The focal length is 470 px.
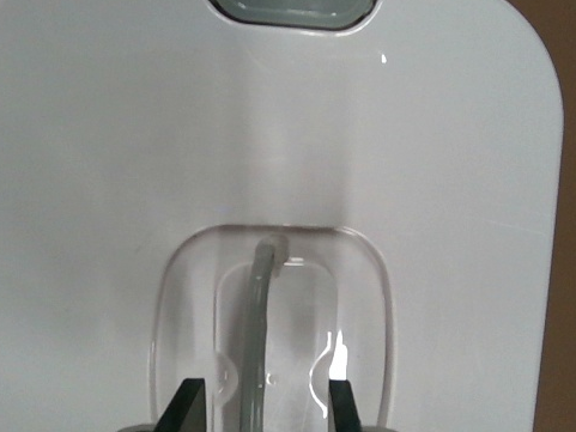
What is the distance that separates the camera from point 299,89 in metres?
0.174

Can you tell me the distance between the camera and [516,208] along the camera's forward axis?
187 mm

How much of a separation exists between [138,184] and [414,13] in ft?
0.395

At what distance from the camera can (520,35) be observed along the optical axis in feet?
0.594

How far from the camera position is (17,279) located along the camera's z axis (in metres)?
0.170

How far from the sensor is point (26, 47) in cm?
16.4

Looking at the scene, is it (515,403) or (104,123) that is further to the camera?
(515,403)

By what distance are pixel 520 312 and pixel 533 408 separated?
44 millimetres

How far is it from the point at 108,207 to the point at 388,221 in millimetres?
106

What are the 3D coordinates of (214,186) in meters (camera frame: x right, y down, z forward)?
(-0.027, -0.011, 0.175)

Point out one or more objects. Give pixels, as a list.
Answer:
- clear recessed handle [258, 311]

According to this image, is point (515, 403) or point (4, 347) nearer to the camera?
point (4, 347)

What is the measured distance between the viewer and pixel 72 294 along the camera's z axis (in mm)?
172

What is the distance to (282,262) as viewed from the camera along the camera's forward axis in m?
0.180

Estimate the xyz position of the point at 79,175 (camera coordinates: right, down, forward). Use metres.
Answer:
(-0.075, -0.015, 0.170)

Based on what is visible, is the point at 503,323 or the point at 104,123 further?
the point at 503,323

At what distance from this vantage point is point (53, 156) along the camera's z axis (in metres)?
0.168

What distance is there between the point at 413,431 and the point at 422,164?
0.111m
